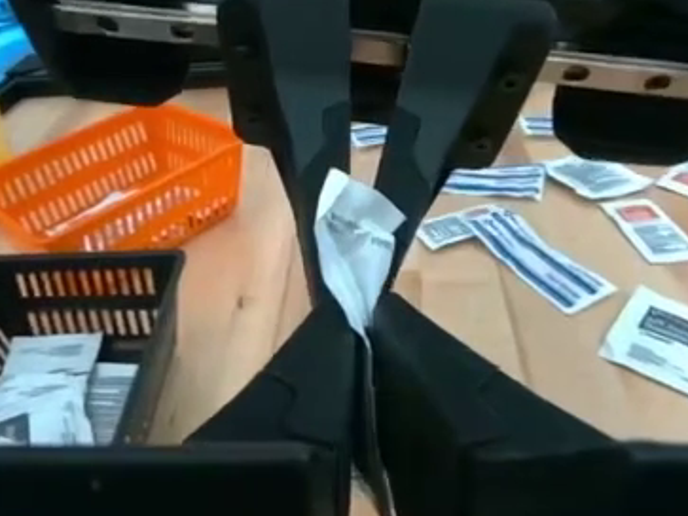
Please tell me the depth of the white packet at (x=357, y=243) as seen from the camera. In cm, please. Round it. around 11 centimeters
